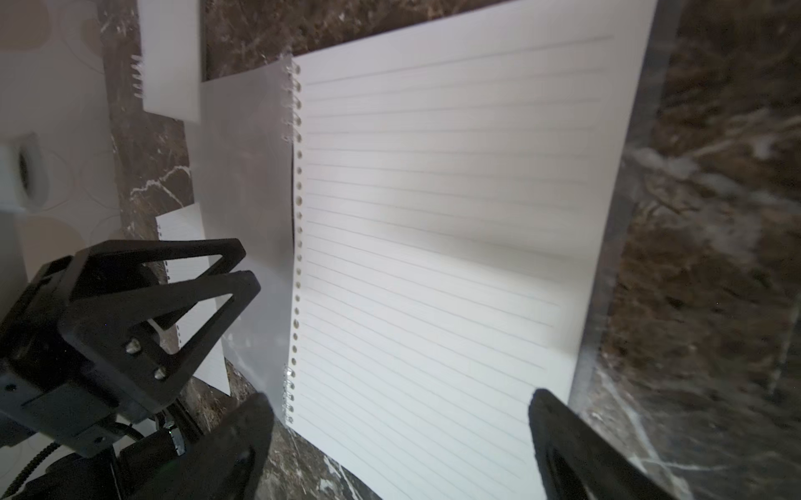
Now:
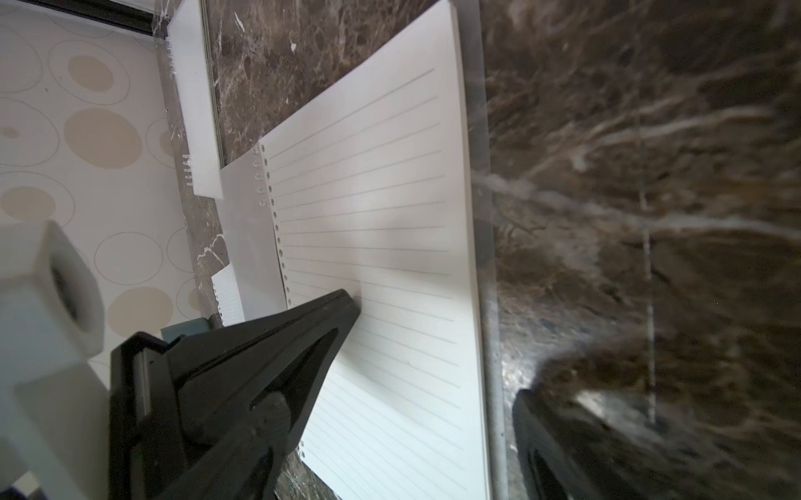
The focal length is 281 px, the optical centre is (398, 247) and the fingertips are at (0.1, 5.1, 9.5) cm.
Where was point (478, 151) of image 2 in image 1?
[635, 121]
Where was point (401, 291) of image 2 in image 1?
[487, 267]
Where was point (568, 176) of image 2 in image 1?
[743, 162]
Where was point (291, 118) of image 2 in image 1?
[358, 44]
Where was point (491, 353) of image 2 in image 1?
[593, 327]
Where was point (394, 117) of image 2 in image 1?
[535, 76]
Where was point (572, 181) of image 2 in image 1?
[747, 167]
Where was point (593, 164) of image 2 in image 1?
[778, 154]
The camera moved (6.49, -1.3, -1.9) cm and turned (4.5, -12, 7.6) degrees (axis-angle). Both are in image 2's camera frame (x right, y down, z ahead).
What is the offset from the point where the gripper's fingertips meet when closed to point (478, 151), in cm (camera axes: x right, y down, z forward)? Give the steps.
Match in image 1: (635, 121)
Lens distortion: small
Corrected for the turn = (635, 121) rotated by (-4.5, 12, -7.6) degrees = (722, 82)
Shift in x = 722 − 478 = 244 px
Pixels from centre = 722 − 398 = 324 px
Depth = (focal length × move right − pixels from centre × move ahead) / shift = (281 × 6.49 − 324 × (-1.9)) / 244 = (1823.69 − (-615.6)) / 244 = 2439.29 / 244 = 10.0 cm
Right of the camera ≈ 2.9 cm
Down from the camera ≈ -3.2 cm
From the fingertips = (right, down, depth) − fingertips = (2.9, -3.2, 10.0) − (0.1, 5.1, 9.5) = (2.8, -8.3, 0.5) cm
Is that point where the fingertips would close? no
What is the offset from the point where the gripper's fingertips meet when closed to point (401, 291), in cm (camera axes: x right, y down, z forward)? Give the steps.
Match in image 1: (487, 267)
Lens distortion: small
Corrected for the turn = (487, 267) rotated by (-4.5, 12, -7.6) degrees = (562, 275)
Shift in x = 562 − 401 = 161 px
Pixels from centre = 562 − 398 = 164 px
Depth = (focal length × move right − pixels from centre × move ahead) / shift = (281 × 6.49 − 164 × (-1.9)) / 161 = (1823.69 − (-311.6)) / 161 = 2135.29 / 161 = 13.3 cm
Right of the camera ≈ 0.2 cm
Down from the camera ≈ 1.9 cm
From the fingertips = (right, down, depth) − fingertips = (0.2, 1.9, 13.3) − (0.1, 5.1, 9.5) = (0.1, -3.2, 3.8) cm
Is that point where the fingertips would close? no
